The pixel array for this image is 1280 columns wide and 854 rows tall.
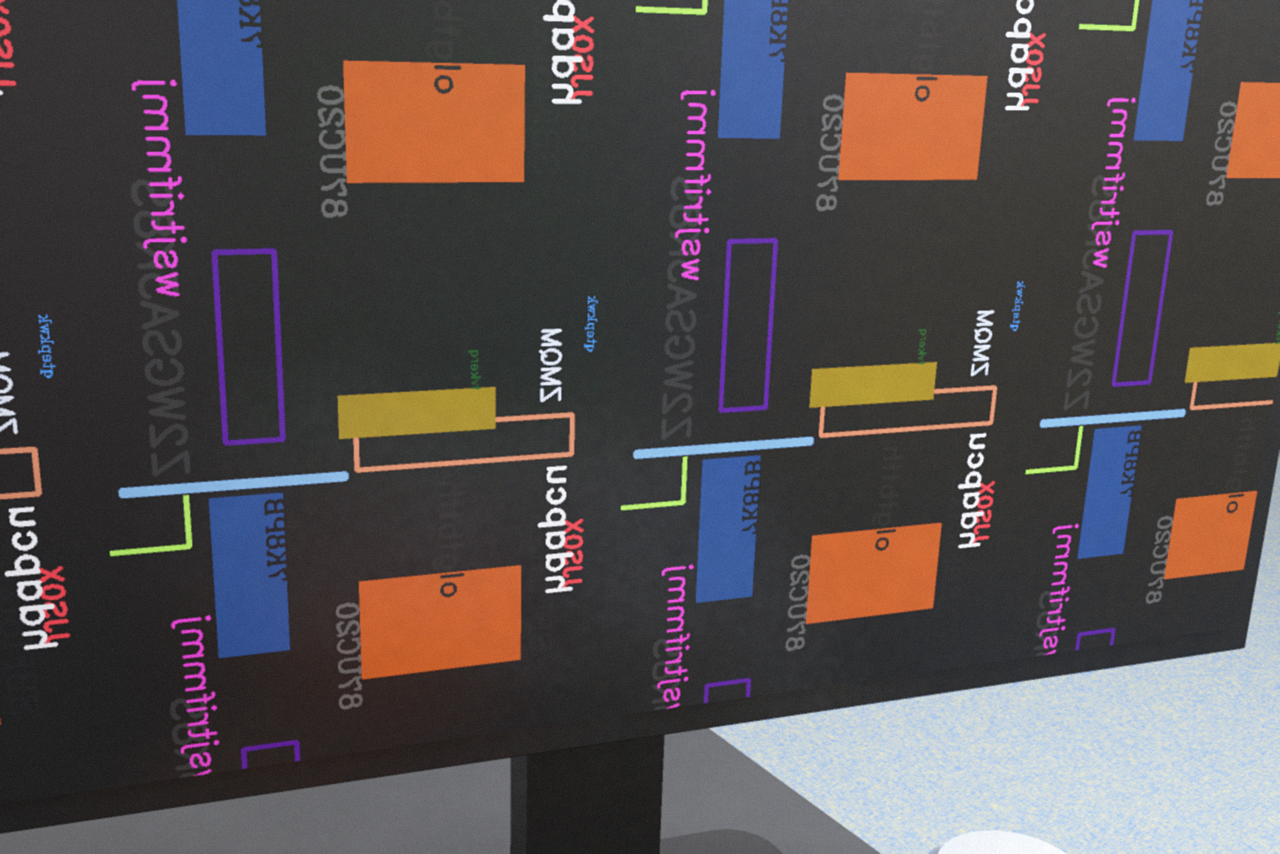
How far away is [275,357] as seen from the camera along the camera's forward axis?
1.372ft

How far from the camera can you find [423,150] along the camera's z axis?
1.363 feet

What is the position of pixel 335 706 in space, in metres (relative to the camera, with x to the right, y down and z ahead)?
(-0.104, 0.096, 0.458)

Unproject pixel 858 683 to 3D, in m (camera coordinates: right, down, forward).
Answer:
(0.087, 0.102, 0.530)

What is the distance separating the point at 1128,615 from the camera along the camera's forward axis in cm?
56.7

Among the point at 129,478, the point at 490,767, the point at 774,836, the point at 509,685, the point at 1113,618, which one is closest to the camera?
the point at 129,478

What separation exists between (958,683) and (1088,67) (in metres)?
0.246

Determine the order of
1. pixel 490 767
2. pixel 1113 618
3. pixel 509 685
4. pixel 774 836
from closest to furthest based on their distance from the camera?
pixel 509 685 → pixel 1113 618 → pixel 774 836 → pixel 490 767

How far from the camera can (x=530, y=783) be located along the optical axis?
0.504 metres

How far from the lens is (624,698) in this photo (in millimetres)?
496

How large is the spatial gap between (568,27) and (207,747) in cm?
26.4

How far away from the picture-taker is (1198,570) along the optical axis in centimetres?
57.3

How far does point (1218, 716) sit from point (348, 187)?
2554 millimetres

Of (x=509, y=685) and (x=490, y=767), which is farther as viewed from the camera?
(x=490, y=767)

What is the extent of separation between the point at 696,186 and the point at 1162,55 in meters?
0.189

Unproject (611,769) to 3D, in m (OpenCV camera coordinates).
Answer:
(-0.011, 0.132, 0.514)

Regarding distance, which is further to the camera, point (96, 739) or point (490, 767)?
point (490, 767)

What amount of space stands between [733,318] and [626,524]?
0.270 ft

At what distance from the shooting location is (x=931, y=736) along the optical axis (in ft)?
8.082

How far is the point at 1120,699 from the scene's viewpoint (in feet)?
8.619

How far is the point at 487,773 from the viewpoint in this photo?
696mm
